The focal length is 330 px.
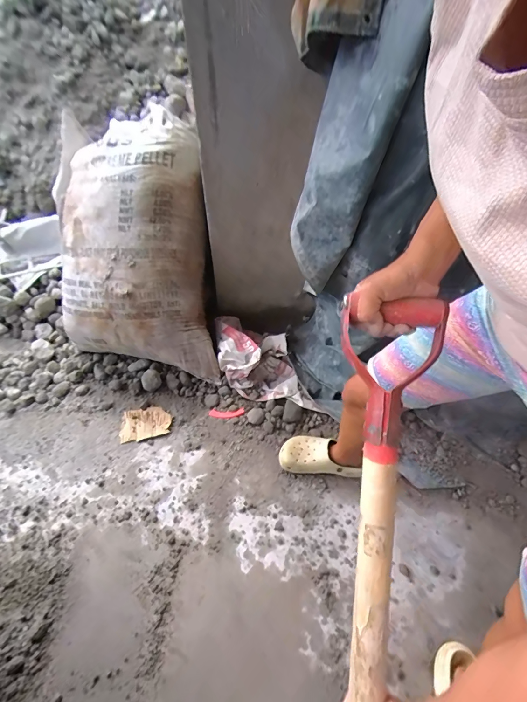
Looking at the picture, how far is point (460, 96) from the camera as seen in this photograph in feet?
0.557

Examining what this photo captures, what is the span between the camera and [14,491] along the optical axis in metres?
0.938

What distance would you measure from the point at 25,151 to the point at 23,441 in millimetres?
1338

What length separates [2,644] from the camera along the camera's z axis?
706mm

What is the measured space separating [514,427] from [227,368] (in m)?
0.916

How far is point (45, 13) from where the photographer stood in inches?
55.34

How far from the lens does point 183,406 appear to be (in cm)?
111.1

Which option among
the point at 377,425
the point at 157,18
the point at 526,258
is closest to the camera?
the point at 526,258

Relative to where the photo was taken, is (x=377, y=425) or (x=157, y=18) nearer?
(x=377, y=425)

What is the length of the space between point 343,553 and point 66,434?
2.959 feet

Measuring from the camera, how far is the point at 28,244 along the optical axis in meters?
1.323

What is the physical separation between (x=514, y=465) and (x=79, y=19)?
240.9cm

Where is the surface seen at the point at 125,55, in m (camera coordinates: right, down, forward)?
(-0.620, -1.327, 1.472)

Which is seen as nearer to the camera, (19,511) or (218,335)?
(19,511)

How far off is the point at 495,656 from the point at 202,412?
0.949 metres

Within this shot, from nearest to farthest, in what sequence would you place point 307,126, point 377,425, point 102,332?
point 377,425 → point 307,126 → point 102,332

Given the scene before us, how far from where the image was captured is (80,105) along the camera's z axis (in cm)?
133.8

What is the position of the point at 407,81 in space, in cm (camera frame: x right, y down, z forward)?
(21.2, -39.6, 48.2)

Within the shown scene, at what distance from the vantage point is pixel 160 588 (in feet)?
2.537

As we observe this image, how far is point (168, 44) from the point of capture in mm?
1517

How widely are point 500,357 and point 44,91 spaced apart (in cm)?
188.4

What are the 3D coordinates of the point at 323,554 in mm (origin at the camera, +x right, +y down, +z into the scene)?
(152, 510, 825)

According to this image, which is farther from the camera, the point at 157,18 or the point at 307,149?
the point at 157,18
